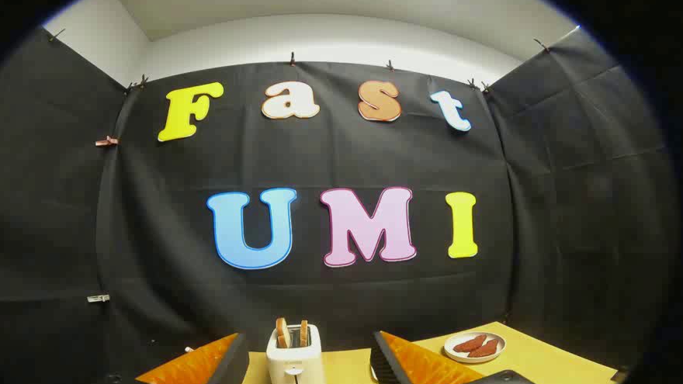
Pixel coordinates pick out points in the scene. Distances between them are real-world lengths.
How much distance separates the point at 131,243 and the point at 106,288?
0.24m

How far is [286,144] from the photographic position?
3.023ft

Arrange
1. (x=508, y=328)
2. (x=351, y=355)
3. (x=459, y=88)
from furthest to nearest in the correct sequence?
(x=459, y=88) > (x=508, y=328) > (x=351, y=355)

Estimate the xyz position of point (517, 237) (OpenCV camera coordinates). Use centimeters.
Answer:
(93.2, 22.3, 108.5)

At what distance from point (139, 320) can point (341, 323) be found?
75.7cm

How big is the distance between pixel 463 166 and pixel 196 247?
1172 millimetres

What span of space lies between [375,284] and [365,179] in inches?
17.10

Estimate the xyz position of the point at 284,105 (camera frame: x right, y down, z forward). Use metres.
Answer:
(-0.225, -0.425, 0.992)

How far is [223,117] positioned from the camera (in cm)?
91.8

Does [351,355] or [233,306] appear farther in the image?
[233,306]

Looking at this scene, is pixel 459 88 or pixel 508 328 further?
pixel 459 88

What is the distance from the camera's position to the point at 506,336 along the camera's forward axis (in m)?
0.61

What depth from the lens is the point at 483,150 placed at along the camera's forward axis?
1177mm

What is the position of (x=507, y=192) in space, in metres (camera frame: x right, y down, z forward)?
(0.892, -0.037, 1.157)

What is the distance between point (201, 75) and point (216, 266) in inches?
40.46

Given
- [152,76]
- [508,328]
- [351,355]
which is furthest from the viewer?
[152,76]

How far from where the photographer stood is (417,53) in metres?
1.40

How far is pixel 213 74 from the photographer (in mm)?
1004

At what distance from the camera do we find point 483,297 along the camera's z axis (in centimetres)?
95.8

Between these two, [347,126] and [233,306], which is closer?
[233,306]

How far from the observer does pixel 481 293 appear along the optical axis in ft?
3.14

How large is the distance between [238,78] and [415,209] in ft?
3.35

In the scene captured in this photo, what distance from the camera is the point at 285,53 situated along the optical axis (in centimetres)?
117.8
